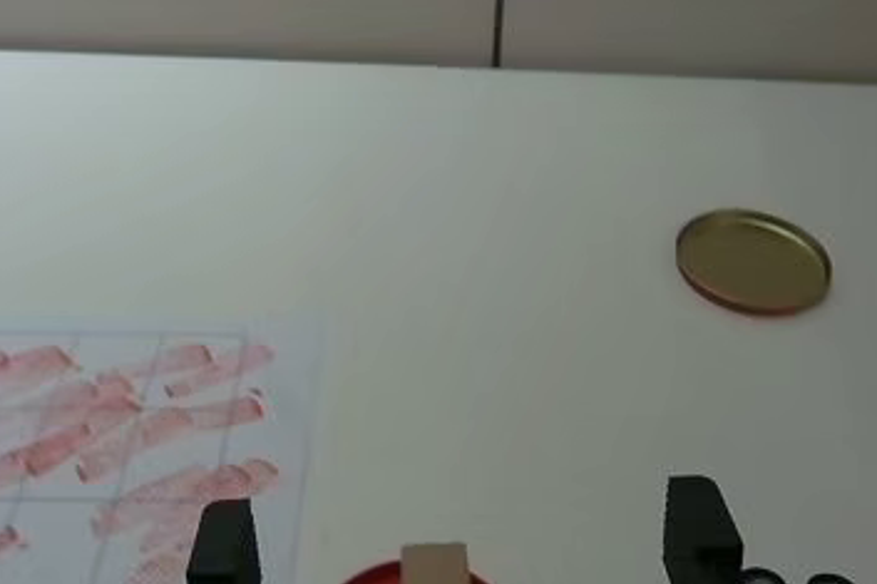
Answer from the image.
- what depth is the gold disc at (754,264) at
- About 42.5 cm.
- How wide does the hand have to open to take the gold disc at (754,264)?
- About 6.6 cm.
